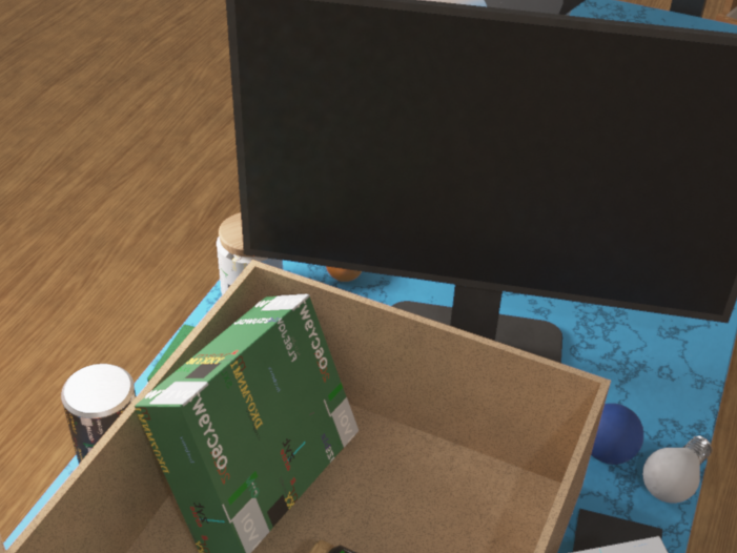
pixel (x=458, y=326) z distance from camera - 1220 mm
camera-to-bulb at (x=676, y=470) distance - 1069 mm
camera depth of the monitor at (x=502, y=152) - 1037 mm
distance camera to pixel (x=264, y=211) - 1145 mm
